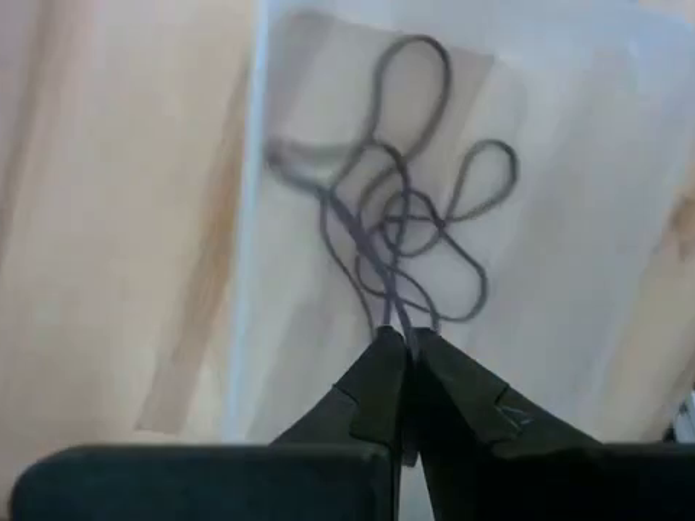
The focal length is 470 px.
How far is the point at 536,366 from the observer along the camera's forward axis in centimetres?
24.1

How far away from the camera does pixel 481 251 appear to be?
0.668 feet

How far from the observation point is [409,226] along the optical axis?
18.9 centimetres

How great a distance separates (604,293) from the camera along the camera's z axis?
239mm

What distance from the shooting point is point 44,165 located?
5.69 inches

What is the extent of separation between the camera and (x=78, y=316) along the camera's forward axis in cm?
16.3

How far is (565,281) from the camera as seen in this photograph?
0.745ft

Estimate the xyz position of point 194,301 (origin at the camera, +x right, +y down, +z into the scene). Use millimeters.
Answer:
(-56, 15, 173)

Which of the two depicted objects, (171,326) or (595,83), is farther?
(595,83)

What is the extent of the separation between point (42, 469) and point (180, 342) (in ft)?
0.486

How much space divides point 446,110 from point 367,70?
0.115 feet

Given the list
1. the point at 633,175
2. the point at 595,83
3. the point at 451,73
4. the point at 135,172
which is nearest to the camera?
the point at 135,172

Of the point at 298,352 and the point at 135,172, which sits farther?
the point at 298,352

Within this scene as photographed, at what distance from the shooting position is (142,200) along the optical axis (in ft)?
0.513

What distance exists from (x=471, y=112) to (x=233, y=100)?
9.0 cm

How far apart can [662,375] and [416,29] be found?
0.255 meters

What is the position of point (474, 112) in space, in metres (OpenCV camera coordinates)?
(0.050, -0.058, 0.182)
